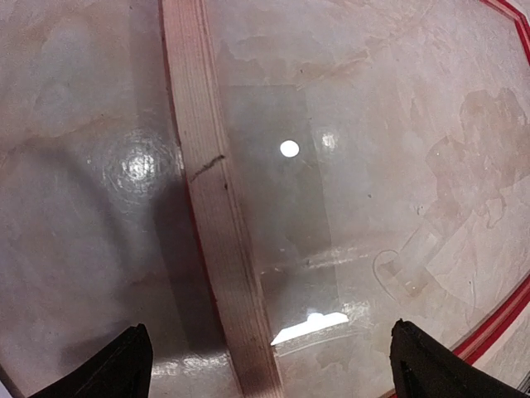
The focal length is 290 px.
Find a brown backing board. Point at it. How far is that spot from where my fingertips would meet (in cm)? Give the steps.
Where the fingertips would meet: pixel (269, 344), depth ~ 9.4 cm
Brown backing board: pixel (214, 186), depth ~ 11.3 cm
Ahead = object depth - fingertip depth = 11.3 - 9.4 = 1.9 cm
Right of the fingertips ~ -2.1 cm
Down from the fingertips ~ -5.6 cm
Total distance = sqrt(ahead**2 + right**2 + down**2) = sqrt(1.9**2 + (-2.1)**2 + (-5.6)**2) = 6.3 cm
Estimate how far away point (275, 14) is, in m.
0.122
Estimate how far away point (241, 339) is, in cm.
11.3
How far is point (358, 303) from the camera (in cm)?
13.5
